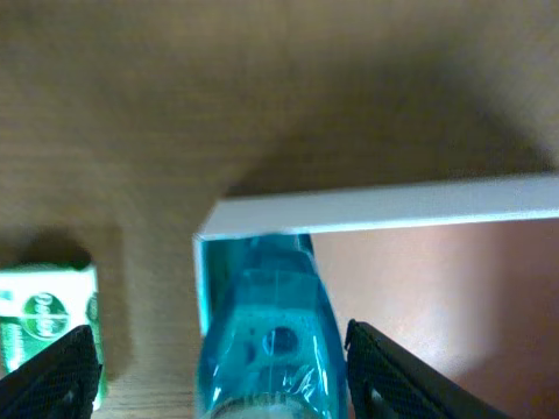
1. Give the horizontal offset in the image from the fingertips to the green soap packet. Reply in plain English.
Just about 10.2 cm to the left.
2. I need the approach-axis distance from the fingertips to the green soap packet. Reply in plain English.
Something like 9.7 cm.
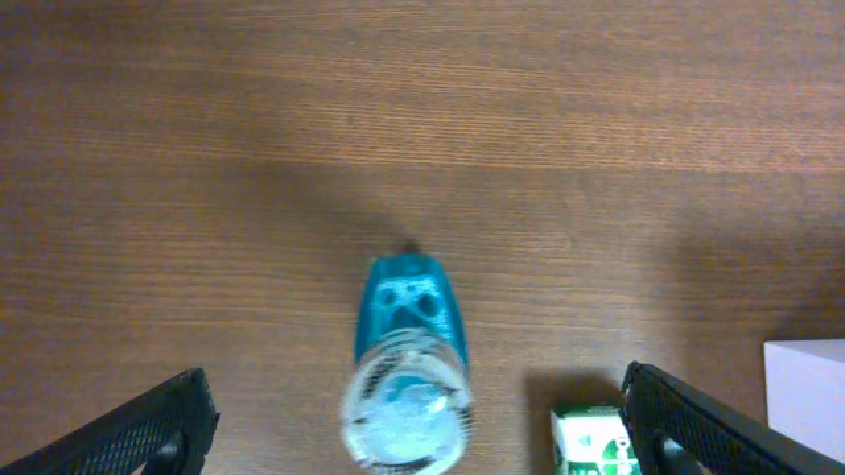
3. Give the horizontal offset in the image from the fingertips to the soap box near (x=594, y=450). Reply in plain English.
Just about 9.9 cm to the right.
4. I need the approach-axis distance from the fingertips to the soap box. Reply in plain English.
Something like 9.6 cm.
